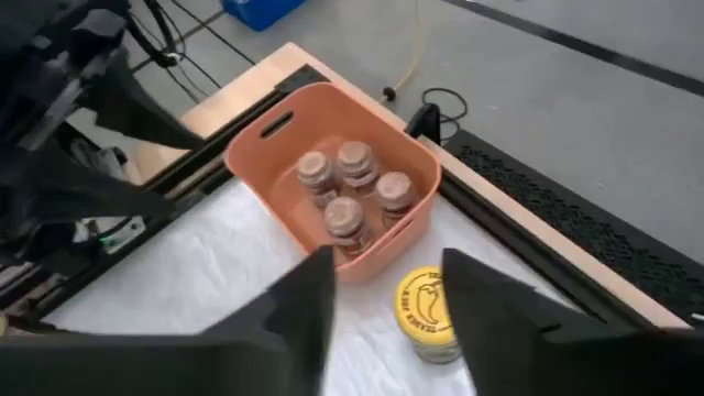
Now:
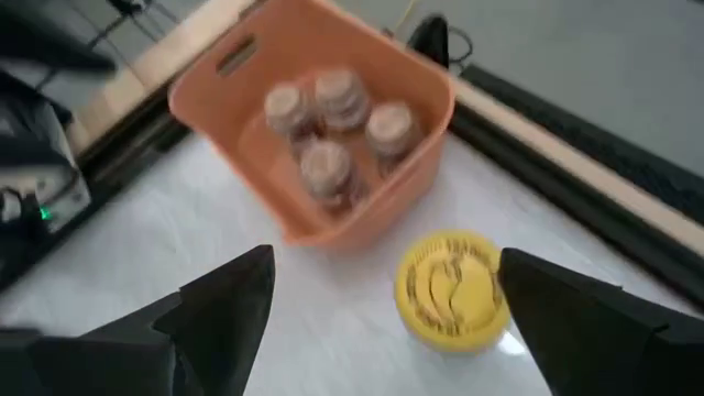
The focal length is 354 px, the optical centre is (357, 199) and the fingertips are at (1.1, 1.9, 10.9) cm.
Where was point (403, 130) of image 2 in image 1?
[402, 191]
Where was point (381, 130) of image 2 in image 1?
[386, 190]
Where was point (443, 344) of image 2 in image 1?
[424, 338]
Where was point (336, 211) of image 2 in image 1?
[349, 250]
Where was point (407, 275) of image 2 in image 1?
[403, 293]
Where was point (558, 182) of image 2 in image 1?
[516, 235]
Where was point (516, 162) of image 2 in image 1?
[487, 219]
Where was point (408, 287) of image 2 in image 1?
[403, 301]
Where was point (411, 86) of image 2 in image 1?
[410, 159]
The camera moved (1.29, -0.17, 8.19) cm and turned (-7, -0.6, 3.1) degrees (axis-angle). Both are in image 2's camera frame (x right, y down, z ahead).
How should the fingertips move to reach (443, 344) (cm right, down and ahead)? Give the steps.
Match in image 1: (424, 338)
Lens distortion: small
Without the rotation = (424, 338) rotated by (7, 0.6, -3.1) degrees = (431, 287)
Disparity in y = 287 - 344 = -57 px
Pixels from centre = 287 - 199 = 88 px
Depth = (focal length * move down - pixels from centre * move ahead) / disparity = (354 * (-0.17) - 88 * 8.19) / (-57) = (-60.18 - 720.72) / (-57) = -780.9 / (-57) = 13.7 cm
Right of the camera = (x - centre x) * depth / focal length = (443 - 357) * 13.7 / 354 = 3.3 cm
Down from the camera = (y - centre y) * depth / focal length = (344 - 199) * 13.7 / 354 = 5.6 cm
Offset = (right, down, depth) - fingertips = (3.3, 5.6, 13.7) - (1.1, 1.9, 10.9) = (2.2, 3.7, 2.8) cm
If I closed now, would that point be between the fingertips? no
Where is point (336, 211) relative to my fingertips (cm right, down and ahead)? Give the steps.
Match in image 1: (349, 250)
Lens distortion: small, but there's too little parallax to triangulate reliably
Depth: about 28.5 cm
Right of the camera = (x - centre x) * depth / focal length = (336 - 357) * 28.5 / 354 = -1.7 cm
Down from the camera = (y - centre y) * depth / focal length = (211 - 199) * 28.5 / 354 = 1.0 cm
Offset = (right, down, depth) - fingertips = (-1.7, 1.0, 28.5) - (1.1, 1.9, 10.9) = (-2.8, -0.9, 17.6) cm
If I closed now, would that point be between the fingertips? no
